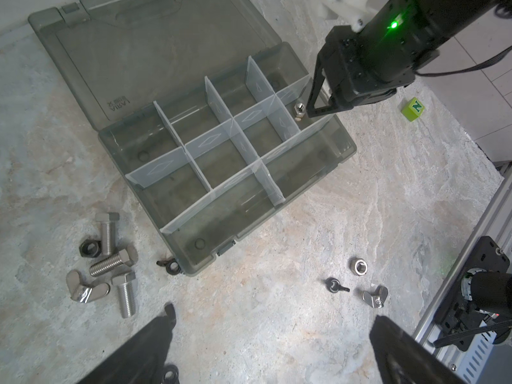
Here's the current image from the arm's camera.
**Question:** left shift needed to align gripper with the screw @ x=122, y=281?
**Answer:** Yes

**Question:** How far ahead of the fingertips is the screw @ x=122, y=281, measured along the gripper's pointing direction? Give it in inches.
**Answer:** 5.1 in

**Question:** How far left or right should I steer the arm to line up with the smoky grey organizer box @ x=184, y=72? Give it in inches.
**Answer:** 5.3 in left

**Question:** Distance from the jaw tips to the smoky grey organizer box @ x=184, y=72 along the approach axis? Give it in inches.
**Answer:** 13.1 in

